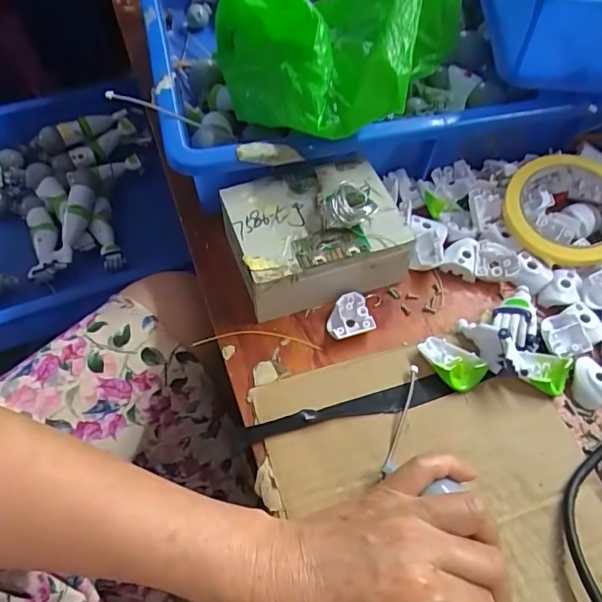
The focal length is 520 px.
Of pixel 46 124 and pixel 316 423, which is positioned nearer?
pixel 316 423

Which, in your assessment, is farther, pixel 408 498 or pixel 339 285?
pixel 339 285

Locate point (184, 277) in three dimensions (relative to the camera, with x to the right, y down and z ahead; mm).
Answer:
(-102, -21, 451)

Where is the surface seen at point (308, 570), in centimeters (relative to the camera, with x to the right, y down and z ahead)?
(0.4, 13.2, 25.2)

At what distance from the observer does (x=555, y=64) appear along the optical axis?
0.41 metres

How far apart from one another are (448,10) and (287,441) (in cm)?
38.1

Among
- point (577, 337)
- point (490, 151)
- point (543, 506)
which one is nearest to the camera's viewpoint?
point (543, 506)

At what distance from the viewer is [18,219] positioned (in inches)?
27.50

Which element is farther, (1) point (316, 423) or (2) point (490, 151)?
(2) point (490, 151)

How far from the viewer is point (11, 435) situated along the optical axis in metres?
0.26

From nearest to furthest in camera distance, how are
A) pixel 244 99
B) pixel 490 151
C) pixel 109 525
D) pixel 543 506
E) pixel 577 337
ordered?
1. pixel 109 525
2. pixel 543 506
3. pixel 577 337
4. pixel 244 99
5. pixel 490 151

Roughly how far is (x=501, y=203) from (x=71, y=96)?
63.7 centimetres

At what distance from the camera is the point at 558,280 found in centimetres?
39.3

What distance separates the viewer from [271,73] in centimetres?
39.2

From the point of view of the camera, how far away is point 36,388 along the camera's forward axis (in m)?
0.39

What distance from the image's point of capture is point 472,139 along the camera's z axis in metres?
0.43

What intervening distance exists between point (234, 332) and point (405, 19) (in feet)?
0.79

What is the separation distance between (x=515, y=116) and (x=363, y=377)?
24.5 centimetres

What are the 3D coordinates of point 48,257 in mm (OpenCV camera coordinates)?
(-318, -55, 651)

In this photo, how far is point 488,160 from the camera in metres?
0.46

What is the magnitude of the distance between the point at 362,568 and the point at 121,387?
0.24 m

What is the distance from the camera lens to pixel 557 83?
1.376ft
